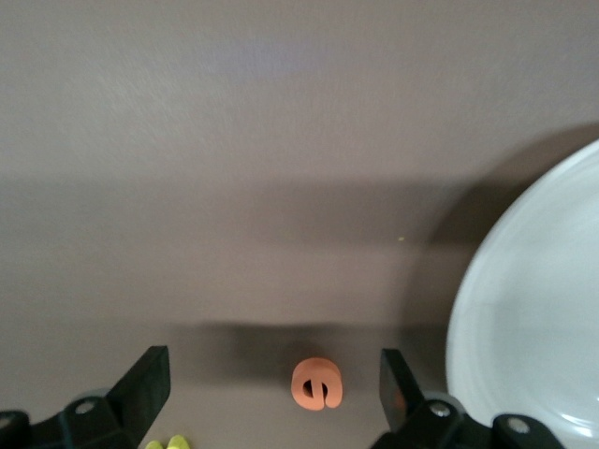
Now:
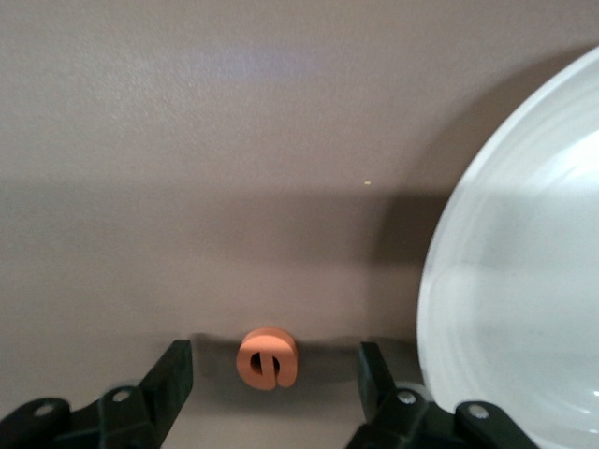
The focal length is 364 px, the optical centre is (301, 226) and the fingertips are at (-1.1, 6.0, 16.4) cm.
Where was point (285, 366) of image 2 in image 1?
[332, 390]
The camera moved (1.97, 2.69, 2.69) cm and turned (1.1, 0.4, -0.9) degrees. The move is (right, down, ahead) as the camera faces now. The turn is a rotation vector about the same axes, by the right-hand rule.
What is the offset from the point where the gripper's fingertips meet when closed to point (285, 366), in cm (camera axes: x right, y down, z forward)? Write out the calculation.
Same point in image 1: (332, 390)
Lens distortion: small
Without the rotation = (332, 390) rotated by (-1.1, -0.4, 0.9) degrees = (327, 399)
Parallax in x = 327 − 285 = 42 px
Pixels from centre = 327 − 301 = 26 px
Depth = (focal length × move right − pixels from centre × move ahead) / parallax = (364 × 1.97 − 26 × 2.69) / 42 = (717.08 − 69.94) / 42 = 647.14 / 42 = 15.4 cm
Right of the camera = (x − centre x) × depth / focal length = (285 − 301) × 15.4 / 364 = -0.7 cm
Down from the camera = (y − centre y) × depth / focal length = (366 − 226) × 15.4 / 364 = 5.9 cm
From the fingertips = (right, down, depth) − fingertips = (-0.7, 5.9, 15.4) − (-1.1, 6.0, 16.4) = (0.4, -0.1, -1.0) cm
Between the fingers? yes
